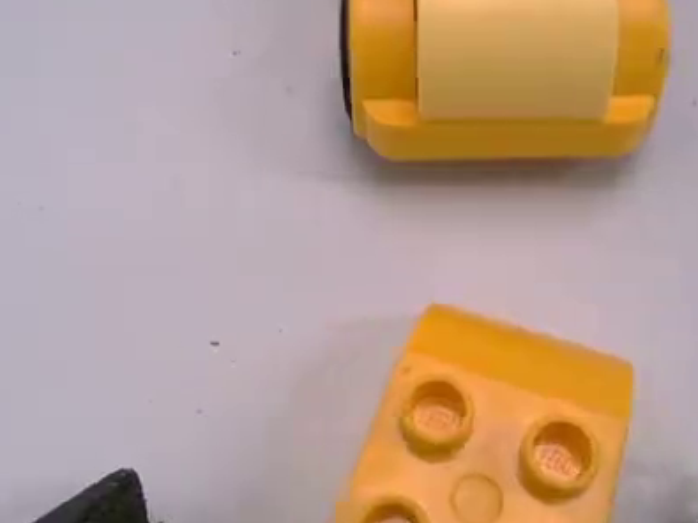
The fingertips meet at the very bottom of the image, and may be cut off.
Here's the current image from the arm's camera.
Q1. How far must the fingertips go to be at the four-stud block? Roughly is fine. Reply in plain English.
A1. I estimate 16 mm.

